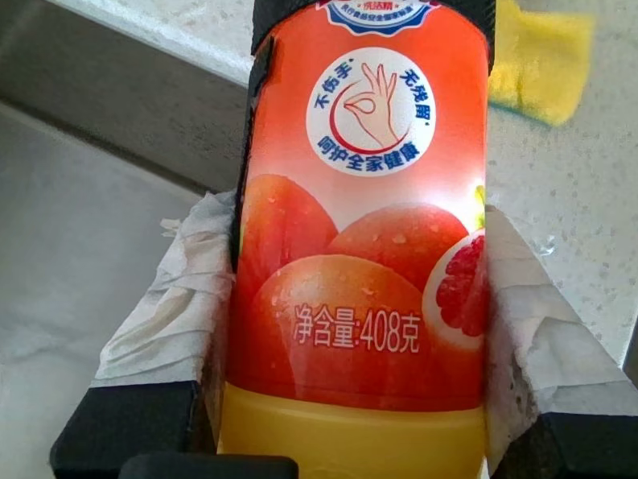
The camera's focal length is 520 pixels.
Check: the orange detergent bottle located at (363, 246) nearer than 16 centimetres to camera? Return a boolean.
True
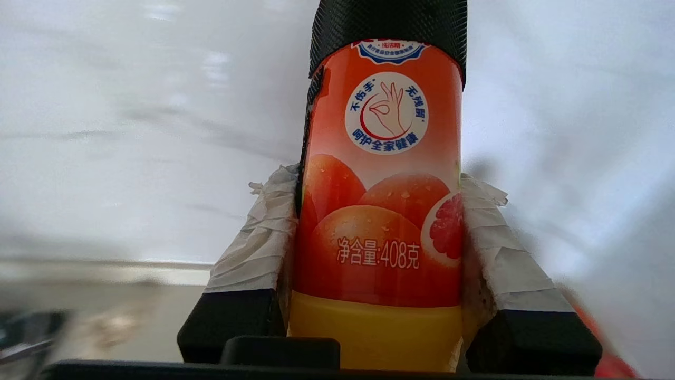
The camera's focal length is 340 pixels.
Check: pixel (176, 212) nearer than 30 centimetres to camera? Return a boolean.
False
